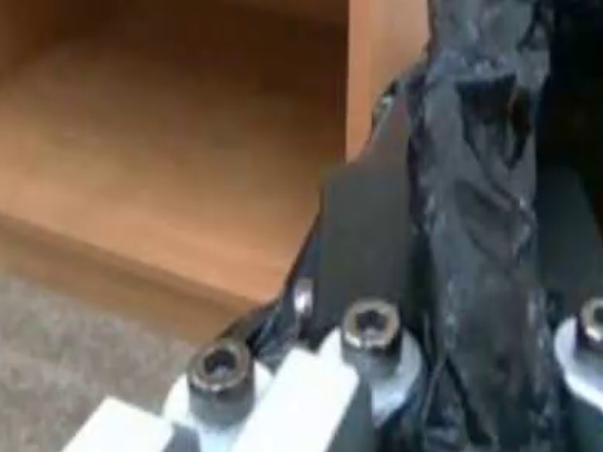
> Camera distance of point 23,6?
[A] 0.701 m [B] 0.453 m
[A]
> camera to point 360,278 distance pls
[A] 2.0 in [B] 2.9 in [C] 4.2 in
[C]
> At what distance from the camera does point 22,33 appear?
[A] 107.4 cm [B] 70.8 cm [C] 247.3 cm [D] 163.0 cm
[B]
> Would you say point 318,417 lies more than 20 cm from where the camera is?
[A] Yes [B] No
[B]
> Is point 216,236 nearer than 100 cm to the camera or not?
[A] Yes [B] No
[A]
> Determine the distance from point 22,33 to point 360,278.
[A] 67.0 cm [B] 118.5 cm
[A]
